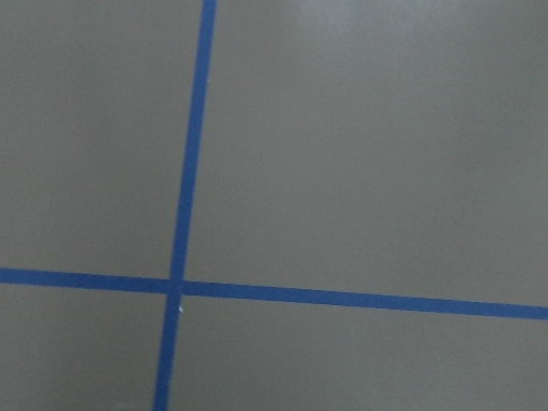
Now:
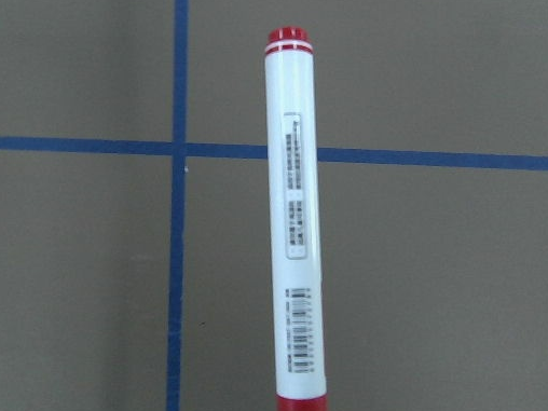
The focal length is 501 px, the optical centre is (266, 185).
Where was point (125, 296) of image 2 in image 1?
out of view
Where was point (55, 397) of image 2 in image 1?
out of view
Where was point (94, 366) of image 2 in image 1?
out of view
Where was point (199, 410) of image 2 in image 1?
out of view
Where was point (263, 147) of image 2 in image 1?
[263, 287]
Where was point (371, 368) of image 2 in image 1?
out of view
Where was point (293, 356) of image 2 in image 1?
out of view
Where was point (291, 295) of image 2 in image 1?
out of view
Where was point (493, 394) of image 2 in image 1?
out of view
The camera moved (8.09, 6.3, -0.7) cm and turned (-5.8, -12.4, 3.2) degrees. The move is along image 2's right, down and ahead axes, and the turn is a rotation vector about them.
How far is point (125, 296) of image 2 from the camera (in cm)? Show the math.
Match in image 1: out of view, so can't triangulate
Depth: about 37.2 cm
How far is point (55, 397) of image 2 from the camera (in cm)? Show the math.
Match in image 1: out of view, so can't triangulate
Depth: about 37.8 cm
